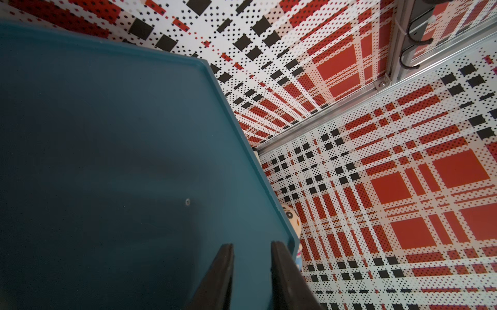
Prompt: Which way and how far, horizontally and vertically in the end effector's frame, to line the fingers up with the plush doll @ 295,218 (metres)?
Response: right 0.130 m; down 0.284 m

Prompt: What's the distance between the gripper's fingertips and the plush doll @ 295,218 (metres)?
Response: 0.427 m

